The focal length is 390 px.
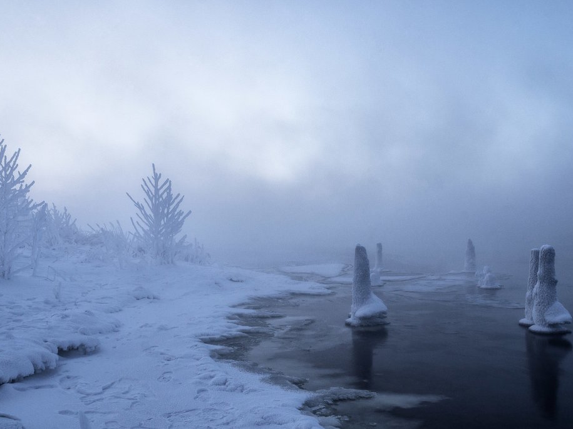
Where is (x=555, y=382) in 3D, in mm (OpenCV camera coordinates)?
(6389, 4002, 8934)

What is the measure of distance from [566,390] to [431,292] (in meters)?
16.7

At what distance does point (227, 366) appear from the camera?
30.9 feet

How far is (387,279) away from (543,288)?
20166mm

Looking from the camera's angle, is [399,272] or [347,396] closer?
[347,396]

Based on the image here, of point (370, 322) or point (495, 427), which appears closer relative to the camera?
point (495, 427)

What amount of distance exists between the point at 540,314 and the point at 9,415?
1544 centimetres

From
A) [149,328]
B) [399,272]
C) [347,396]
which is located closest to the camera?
[347,396]

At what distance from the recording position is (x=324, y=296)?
23.5m

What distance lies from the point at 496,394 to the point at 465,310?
11.1 m

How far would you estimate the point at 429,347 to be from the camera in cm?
1190

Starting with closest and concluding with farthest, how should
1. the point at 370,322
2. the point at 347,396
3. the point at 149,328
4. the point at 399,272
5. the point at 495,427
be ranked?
1. the point at 495,427
2. the point at 347,396
3. the point at 149,328
4. the point at 370,322
5. the point at 399,272

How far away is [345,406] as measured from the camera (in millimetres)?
7432

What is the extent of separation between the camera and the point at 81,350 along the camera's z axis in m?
9.64

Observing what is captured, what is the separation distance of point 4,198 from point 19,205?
72 cm

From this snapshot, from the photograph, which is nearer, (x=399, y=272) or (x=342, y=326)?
(x=342, y=326)

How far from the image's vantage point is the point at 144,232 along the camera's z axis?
22.5 m

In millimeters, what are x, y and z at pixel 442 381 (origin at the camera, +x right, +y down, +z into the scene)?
(3644, 3913, 8862)

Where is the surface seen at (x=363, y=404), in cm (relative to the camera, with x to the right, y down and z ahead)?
(153, 377, 757)

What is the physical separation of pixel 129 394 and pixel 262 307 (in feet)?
36.6

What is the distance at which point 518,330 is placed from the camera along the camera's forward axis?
14028 millimetres

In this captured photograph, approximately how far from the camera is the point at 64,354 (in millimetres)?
9326

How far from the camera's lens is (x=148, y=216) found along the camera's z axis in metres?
22.6
